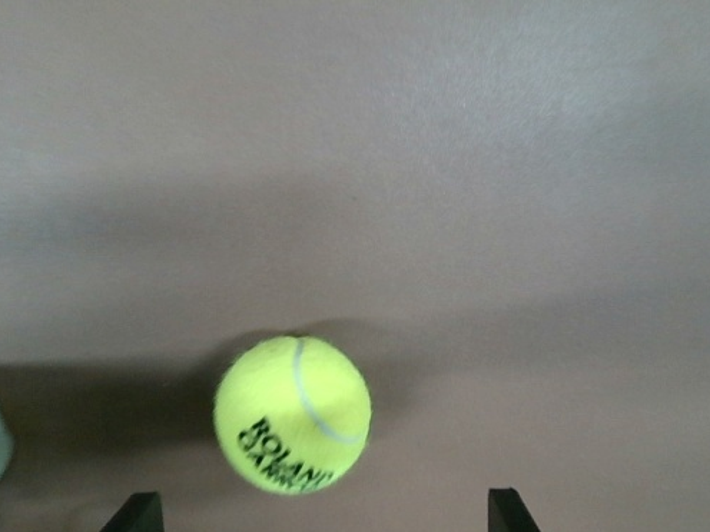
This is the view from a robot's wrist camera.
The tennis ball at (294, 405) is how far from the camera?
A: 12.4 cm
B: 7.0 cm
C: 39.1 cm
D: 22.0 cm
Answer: D
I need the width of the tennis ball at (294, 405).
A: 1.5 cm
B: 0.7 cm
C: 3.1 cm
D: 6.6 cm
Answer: D
